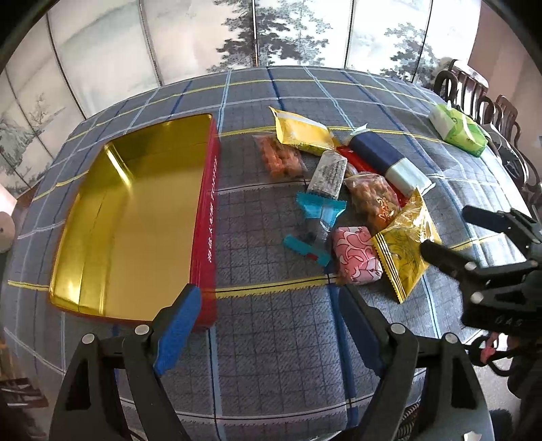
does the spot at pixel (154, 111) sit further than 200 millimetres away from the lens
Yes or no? Yes
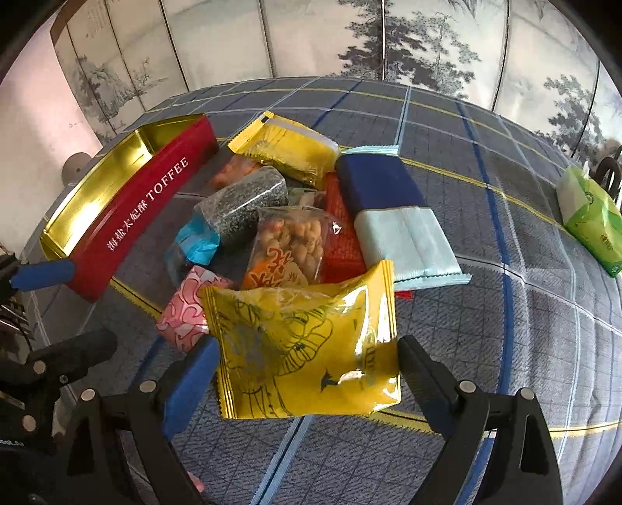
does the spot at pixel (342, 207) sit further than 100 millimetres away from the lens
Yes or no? Yes
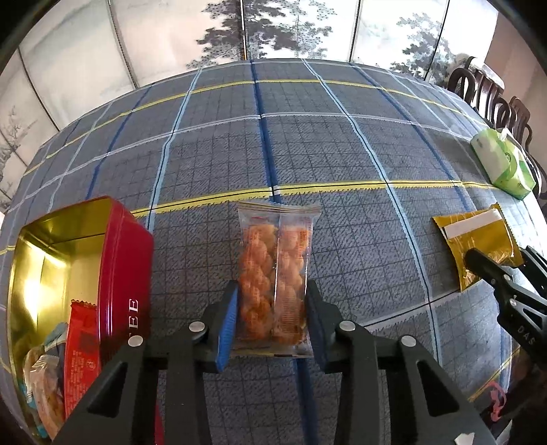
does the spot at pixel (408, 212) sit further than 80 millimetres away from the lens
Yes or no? Yes
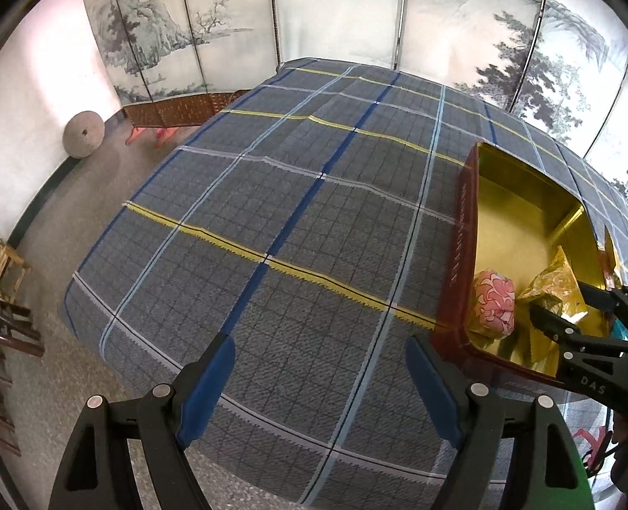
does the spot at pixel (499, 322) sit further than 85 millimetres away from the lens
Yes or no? Yes
